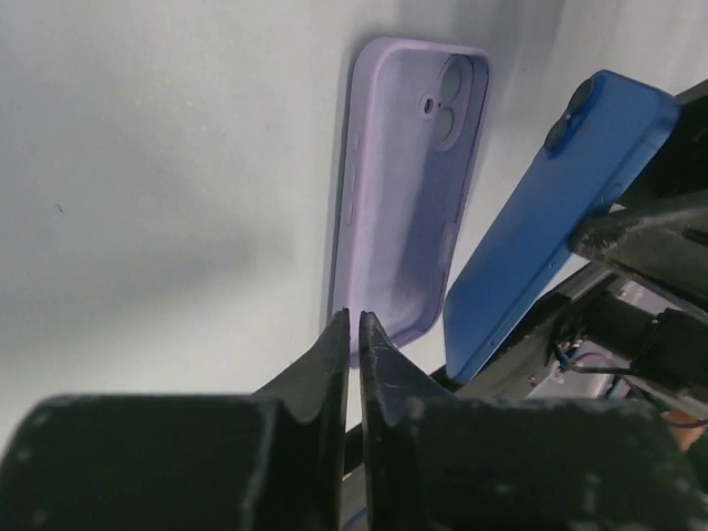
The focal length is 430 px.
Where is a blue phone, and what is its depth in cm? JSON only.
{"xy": [615, 122], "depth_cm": 15.6}
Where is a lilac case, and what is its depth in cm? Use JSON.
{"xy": [406, 172], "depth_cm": 19.2}
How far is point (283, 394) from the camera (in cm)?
7.8
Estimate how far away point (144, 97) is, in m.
0.110
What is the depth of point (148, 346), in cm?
14.1
